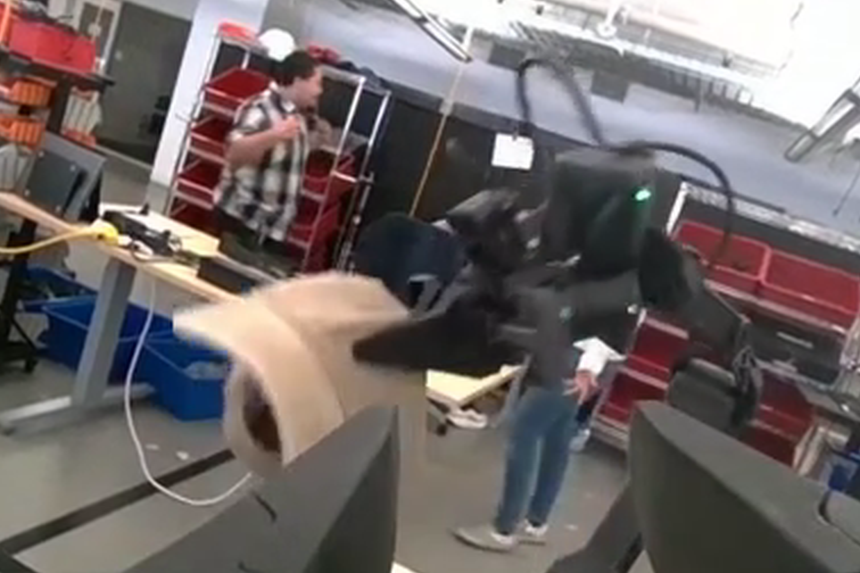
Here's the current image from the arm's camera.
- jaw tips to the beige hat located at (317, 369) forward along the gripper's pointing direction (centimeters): 30.5
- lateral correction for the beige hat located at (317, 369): left
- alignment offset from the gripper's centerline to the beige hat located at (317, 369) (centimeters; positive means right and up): -9.1, -12.7
